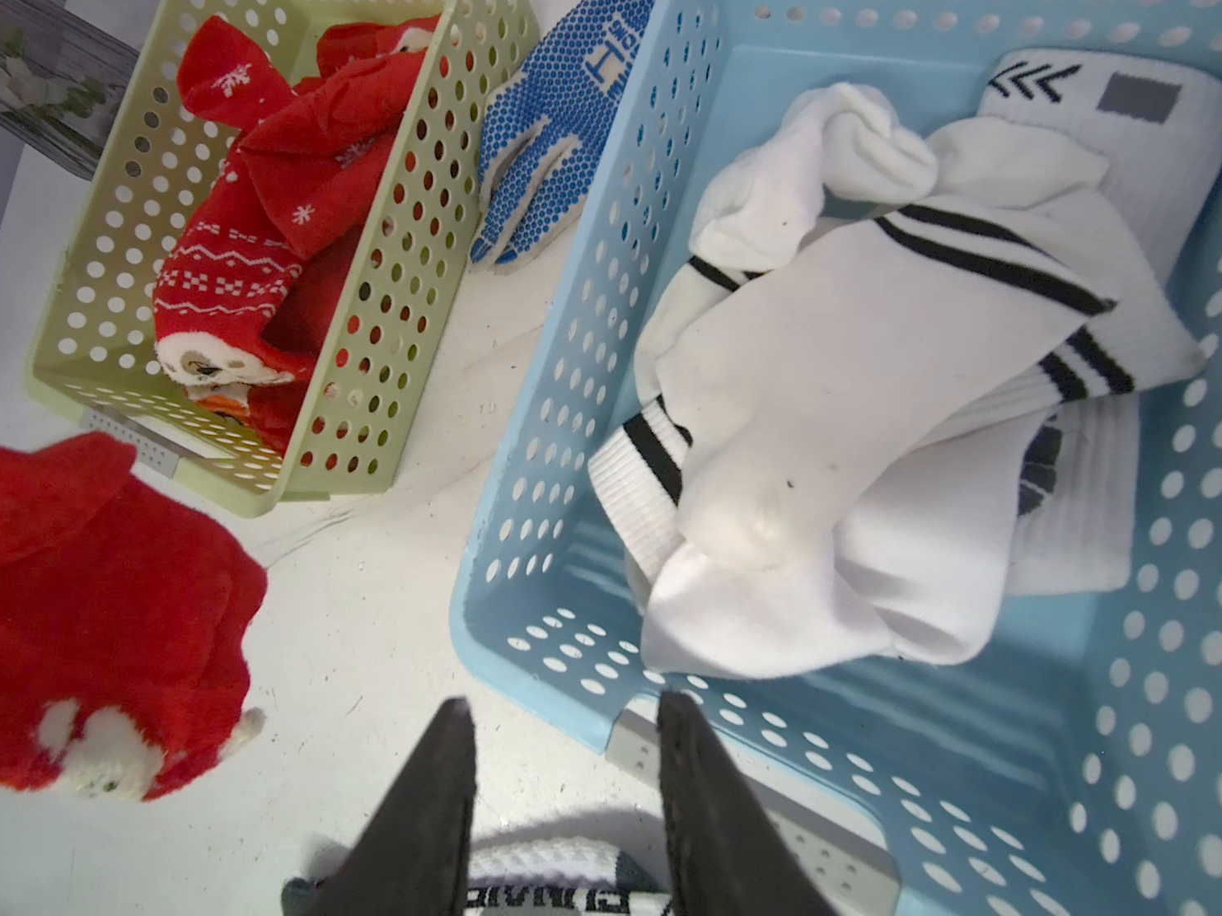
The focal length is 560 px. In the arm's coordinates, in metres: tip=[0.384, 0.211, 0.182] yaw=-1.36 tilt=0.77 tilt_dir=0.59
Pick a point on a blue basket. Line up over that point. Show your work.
Blue basket: at (1106, 769)
Where the gripper would land: (668, 638)
Offset right in the image ≈ 0.129 m
Offset up in the image ≈ -0.033 m
Image right, in the arm's axes = (cos(yaw), sin(yaw)) = (cos(-1.36), sin(-1.36)) = (0.209, -0.978)
Image up, in the arm's axes = (-sin(yaw), cos(yaw)) = (0.978, 0.209)
Move = offset right × image right + offset up × image up = 0.129 × (0.209, -0.978) + (-0.033) × (0.978, 0.209) = (-0.005, -0.133) m
Goal = tip + move = (0.384, 0.211) + (-0.005, -0.133) = (0.379, 0.078) m
Length of the move = √((-0.005)² + (-0.133)²) = 0.133 m
Already lined up (within 0.02 m)? 0.133 ≥ 0.02, so no
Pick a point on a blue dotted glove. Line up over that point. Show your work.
Blue dotted glove: at (550, 110)
Where the gripper would land: (668, 638)
Offset right in the image ≈ -0.058 m
Offset up in the image ≈ 0.248 m
Image right, in the arm's axes = (cos(yaw), sin(yaw)) = (cos(-1.36), sin(-1.36)) = (0.209, -0.978)
Image up, in the arm's axes = (-sin(yaw), cos(yaw)) = (0.978, 0.209)
Move = offset right × image right + offset up × image up = -0.058 × (0.209, -0.978) + 0.248 × (0.978, 0.209) = (0.230, 0.109) m
Goal = tip + move = (0.384, 0.211) + (0.230, 0.109) = (0.614, 0.320) m
Length of the move = √(0.230² + 0.109²) = 0.255 m
Already lined up (within 0.02 m)? 0.255 ≥ 0.02, so no
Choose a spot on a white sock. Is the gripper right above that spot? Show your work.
White sock: at (908, 313)
Where the gripper would land: (668, 638)
Offset right in the image ≈ 0.083 m
Offset up in the image ≈ 0.098 m
Image right, in the arm's axes = (cos(yaw), sin(yaw)) = (cos(-1.36), sin(-1.36)) = (0.209, -0.978)
Image up, in the arm's axes = (-sin(yaw), cos(yaw)) = (0.978, 0.209)
Move = offset right × image right + offset up × image up = 0.083 × (0.209, -0.978) + 0.098 × (0.978, 0.209) = (0.113, -0.061) m
Goal = tip + move = (0.384, 0.211) + (0.113, -0.061) = (0.497, 0.150) m
Length of the move = √(0.113² + (-0.061)²) = 0.128 m
Lined up (within 0.02 m)? 0.128 ≥ 0.02, so no
